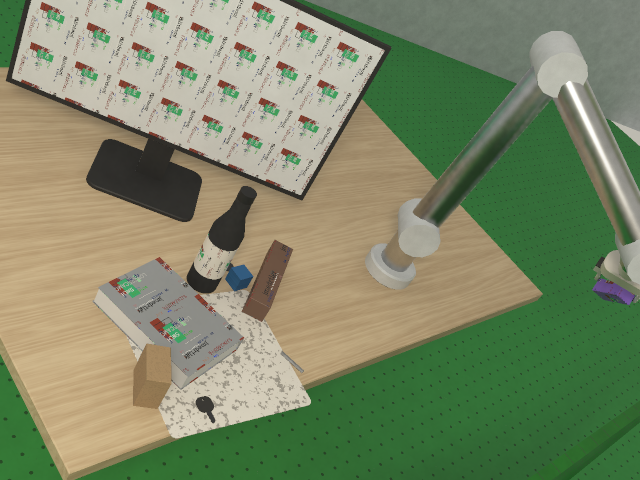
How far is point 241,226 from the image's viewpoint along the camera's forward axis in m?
1.33

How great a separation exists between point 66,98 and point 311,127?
1.532 ft

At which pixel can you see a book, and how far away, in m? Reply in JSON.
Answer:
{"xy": [168, 319], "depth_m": 1.274}

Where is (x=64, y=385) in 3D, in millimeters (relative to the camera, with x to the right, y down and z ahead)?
(-382, 218, 1140)

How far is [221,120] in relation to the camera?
4.803ft

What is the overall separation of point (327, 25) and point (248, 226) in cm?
47.1

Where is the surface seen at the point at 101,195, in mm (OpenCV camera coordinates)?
(-423, -86, 1474)

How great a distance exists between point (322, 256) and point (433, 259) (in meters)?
0.33

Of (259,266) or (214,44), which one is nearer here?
(214,44)

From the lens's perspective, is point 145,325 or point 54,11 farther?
point 54,11

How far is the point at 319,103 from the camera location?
143.6 cm

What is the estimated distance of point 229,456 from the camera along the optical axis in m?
1.95

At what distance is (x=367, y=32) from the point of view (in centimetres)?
444.2

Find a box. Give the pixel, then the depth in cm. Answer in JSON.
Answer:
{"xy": [152, 376], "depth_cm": 113.5}

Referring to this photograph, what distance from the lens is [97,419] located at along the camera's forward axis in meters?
1.12

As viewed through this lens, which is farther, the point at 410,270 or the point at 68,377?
the point at 410,270

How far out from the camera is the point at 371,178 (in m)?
1.98

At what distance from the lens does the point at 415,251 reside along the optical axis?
1618 millimetres

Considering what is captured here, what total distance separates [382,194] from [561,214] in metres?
2.19
